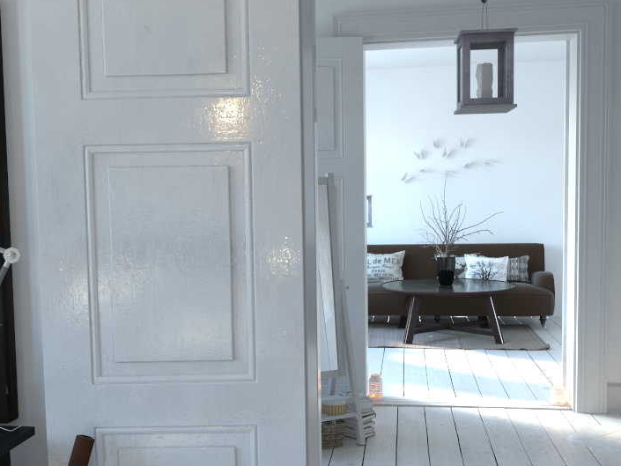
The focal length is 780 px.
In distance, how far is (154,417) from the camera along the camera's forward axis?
1.97 meters

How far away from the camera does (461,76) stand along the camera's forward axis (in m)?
3.39

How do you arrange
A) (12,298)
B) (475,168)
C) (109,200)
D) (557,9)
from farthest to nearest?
(475,168)
(557,9)
(12,298)
(109,200)

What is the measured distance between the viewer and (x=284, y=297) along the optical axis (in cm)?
197

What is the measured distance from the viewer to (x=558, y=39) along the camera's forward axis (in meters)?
5.00

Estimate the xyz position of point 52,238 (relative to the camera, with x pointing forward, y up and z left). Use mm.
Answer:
(1937, -13, 650)

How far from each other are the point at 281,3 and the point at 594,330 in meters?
3.62

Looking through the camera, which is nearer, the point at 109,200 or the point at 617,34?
the point at 109,200

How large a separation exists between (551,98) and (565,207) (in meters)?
3.93

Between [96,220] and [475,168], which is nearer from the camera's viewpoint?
[96,220]

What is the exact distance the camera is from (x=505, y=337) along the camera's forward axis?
24.6ft

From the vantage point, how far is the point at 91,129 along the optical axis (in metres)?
1.93

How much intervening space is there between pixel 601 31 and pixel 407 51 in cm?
332

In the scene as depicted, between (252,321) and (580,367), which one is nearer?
(252,321)

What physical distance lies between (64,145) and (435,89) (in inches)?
289

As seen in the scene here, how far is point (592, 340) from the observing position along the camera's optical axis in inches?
191

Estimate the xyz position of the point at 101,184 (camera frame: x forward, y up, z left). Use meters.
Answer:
(1.94, 0.12, 0.52)

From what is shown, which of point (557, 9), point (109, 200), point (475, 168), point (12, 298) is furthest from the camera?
point (475, 168)

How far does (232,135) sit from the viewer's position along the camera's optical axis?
6.38 ft

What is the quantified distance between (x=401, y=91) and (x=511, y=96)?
573cm

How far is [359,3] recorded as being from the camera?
16.4 ft

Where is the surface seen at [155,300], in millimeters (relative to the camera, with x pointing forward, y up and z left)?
(1954, -172, 392)

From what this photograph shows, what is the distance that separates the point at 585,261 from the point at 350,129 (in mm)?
1646
